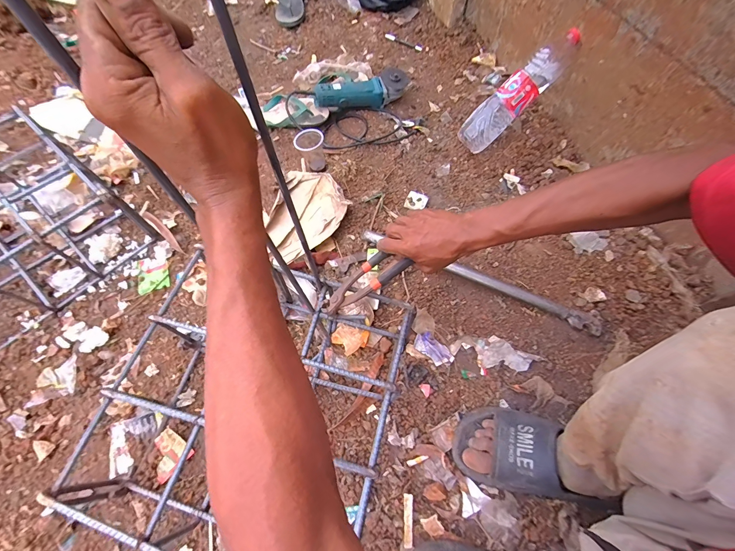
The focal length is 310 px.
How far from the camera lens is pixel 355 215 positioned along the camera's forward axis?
0.75 meters

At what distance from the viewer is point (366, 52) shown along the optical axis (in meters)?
1.03

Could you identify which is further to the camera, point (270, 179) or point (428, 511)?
point (270, 179)

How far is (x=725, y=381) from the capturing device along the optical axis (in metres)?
0.18

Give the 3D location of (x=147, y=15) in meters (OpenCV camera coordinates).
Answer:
(-0.106, -0.125, 0.151)

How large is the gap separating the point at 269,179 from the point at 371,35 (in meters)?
0.70

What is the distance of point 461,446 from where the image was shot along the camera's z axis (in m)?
0.51

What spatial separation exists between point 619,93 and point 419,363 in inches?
28.01

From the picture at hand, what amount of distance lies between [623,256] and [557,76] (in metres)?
0.46

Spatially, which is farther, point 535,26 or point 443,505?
point 535,26

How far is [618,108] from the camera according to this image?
682 mm

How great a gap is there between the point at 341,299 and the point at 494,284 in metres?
0.35

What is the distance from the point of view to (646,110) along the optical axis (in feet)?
2.08

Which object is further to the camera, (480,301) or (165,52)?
(480,301)

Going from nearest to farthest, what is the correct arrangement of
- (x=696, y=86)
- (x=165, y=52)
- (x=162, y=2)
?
(x=165, y=52) → (x=696, y=86) → (x=162, y=2)

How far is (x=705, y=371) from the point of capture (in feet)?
0.61

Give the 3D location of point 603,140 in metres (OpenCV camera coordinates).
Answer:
(0.542, -0.312, 0.724)

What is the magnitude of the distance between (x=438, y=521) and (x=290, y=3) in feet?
5.09

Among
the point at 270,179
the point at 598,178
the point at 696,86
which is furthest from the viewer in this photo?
the point at 270,179

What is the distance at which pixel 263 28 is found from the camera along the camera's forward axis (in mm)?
1142

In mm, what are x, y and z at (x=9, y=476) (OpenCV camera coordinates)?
(-593, 333, 518)

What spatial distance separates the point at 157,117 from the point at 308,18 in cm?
131.4

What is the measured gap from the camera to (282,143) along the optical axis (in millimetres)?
861
